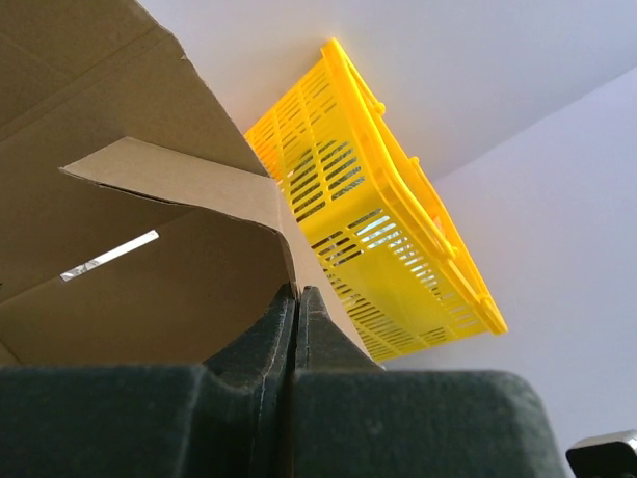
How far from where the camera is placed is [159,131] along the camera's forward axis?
15.1 centimetres

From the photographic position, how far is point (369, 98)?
650mm

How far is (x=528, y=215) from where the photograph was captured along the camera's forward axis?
2.656ft

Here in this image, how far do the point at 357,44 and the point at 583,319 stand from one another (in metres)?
0.599

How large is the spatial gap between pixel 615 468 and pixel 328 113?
0.416 m

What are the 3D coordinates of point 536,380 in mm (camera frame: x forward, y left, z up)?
(713, -388, -252)

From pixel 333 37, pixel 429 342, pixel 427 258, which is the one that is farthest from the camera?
pixel 429 342

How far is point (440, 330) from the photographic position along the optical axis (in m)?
0.648

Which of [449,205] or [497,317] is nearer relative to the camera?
[497,317]

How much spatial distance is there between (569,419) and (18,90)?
0.826 m

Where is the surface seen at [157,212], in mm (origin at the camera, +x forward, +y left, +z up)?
(183, 72, 12)

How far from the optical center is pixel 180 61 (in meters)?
0.133

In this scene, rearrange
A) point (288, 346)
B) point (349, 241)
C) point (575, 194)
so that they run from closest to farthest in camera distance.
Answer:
point (288, 346)
point (349, 241)
point (575, 194)

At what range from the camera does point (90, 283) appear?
21.6 centimetres

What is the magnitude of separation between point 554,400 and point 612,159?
459 mm

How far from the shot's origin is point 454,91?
2.368 ft

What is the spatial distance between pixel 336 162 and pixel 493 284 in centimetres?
51.3

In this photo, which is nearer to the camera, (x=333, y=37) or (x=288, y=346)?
(x=288, y=346)

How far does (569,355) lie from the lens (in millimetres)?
699

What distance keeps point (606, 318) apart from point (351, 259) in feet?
1.698

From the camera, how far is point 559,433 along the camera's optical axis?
0.671 metres

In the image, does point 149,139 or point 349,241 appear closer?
point 149,139

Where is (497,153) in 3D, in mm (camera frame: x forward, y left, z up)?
(883, -388, 186)
